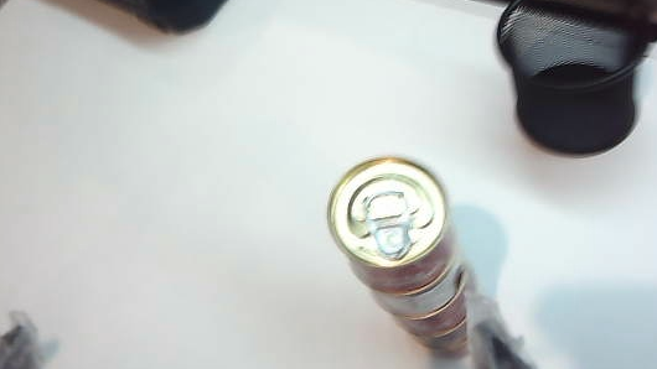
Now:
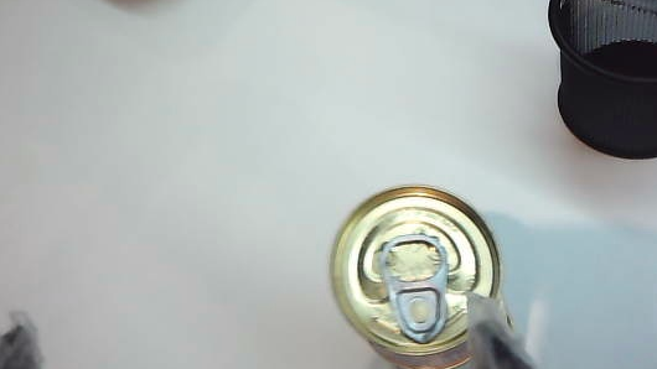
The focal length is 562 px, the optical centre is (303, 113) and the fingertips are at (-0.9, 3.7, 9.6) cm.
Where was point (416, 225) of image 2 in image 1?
[390, 184]
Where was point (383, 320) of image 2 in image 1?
[365, 248]
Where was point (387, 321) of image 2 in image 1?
[368, 249]
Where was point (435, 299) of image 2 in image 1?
[402, 231]
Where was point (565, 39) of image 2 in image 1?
[513, 61]
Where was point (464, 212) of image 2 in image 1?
[425, 174]
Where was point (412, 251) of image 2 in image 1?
[386, 201]
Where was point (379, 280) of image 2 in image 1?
[363, 221]
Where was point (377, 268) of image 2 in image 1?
[361, 213]
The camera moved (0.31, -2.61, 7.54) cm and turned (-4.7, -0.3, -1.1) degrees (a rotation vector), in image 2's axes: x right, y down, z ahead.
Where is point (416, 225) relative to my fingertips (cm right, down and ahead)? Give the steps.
Match in image 1: (390, 184)
Lens distortion: small
Corrected for the turn = (390, 184) rotated by (4.7, 0.3, 1.1) degrees = (391, 139)
Shift in y = 139 − 225 = -86 px
Pixels from centre = 139 − 113 = 26 px
Depth = (focal length × move down − pixels from centre × move ahead) ÷ shift = (562 × (-2.61) − 26 × 7.54) ÷ (-86) = (-1466.82 − 196.04) ÷ (-86) = -1662.86 ÷ (-86) = 19.3 cm
Right of the camera = (x − centre x) × depth ÷ focal length = (416 − 303) × 19.3 ÷ 562 = 3.9 cm
Down from the camera = (y − centre y) × depth ÷ focal length = (225 − 113) × 19.3 ÷ 562 = 3.8 cm
From the fingertips = (right, down, depth) − fingertips = (3.9, 3.8, 19.3) − (-0.9, 3.7, 9.6) = (4.8, 0.1, 9.7) cm
Between the fingers? no
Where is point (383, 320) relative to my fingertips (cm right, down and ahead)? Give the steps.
Match in image 1: (365, 248)
Lens distortion: small
Corrected for the turn = (365, 248) rotated by (4.7, 0.3, 1.1) degrees = (365, 201)
Shift in y = 201 − 320 = -119 px
Pixels from centre = 201 − 113 = 88 px
Depth = (focal length × move down − pixels from centre × move ahead) ÷ shift = (562 × (-2.61) − 88 × 7.54) ÷ (-119) = (-1466.82 − 663.52) ÷ (-119) = -2130.34 ÷ (-119) = 17.9 cm
Right of the camera = (x − centre x) × depth ÷ focal length = (383 − 303) × 17.9 ÷ 562 = 2.5 cm
Down from the camera = (y − centre y) × depth ÷ focal length = (320 − 113) × 17.9 ÷ 562 = 6.6 cm
From the fingertips = (right, down, depth) − fingertips = (2.5, 6.6, 17.9) − (-0.9, 3.7, 9.6) = (3.4, 2.9, 8.3) cm
Between the fingers? no
